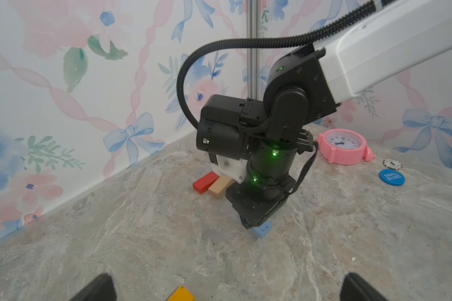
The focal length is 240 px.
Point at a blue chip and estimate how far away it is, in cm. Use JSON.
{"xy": [393, 177], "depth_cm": 54.7}
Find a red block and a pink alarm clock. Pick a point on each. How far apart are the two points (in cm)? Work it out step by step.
Red block: pixel (204, 183), depth ≈ 55.3 cm
Pink alarm clock: pixel (343, 148), depth ≈ 61.0 cm
Gap across the image ≈ 36.0 cm
Depth gap = 61.0 - 55.3 = 5.7 cm
Total distance = √(gap across the image² + depth gap²) = √(36.0² + 5.7²) = 36.4 cm
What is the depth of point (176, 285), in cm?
38.3
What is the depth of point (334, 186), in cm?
53.7
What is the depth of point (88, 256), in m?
0.432
